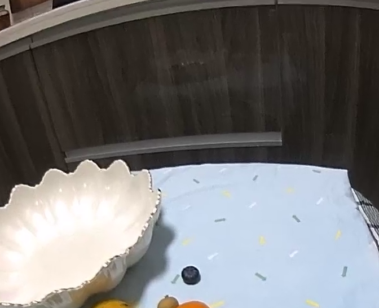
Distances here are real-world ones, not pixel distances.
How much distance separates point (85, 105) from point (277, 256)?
65.6 cm

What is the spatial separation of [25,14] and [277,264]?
143.5cm

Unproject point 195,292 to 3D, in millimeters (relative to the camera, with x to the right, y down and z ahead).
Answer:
(5, 150, 358)

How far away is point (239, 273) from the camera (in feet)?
1.217

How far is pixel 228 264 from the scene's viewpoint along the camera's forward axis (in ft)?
1.269

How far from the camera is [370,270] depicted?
0.328m

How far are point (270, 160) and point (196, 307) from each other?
1.989 ft

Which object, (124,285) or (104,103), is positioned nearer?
(124,285)

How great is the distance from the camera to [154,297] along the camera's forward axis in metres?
0.360

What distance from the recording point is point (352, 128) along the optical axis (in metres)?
0.773

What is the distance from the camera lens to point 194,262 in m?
0.399

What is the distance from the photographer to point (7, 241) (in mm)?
459

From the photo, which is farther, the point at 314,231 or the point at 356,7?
the point at 356,7

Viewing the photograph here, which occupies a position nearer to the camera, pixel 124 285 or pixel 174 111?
pixel 124 285

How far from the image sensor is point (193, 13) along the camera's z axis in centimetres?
72.4

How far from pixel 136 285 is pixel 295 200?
0.251 metres

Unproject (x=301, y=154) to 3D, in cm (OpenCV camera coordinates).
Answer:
(27.3, -0.7, 83.2)
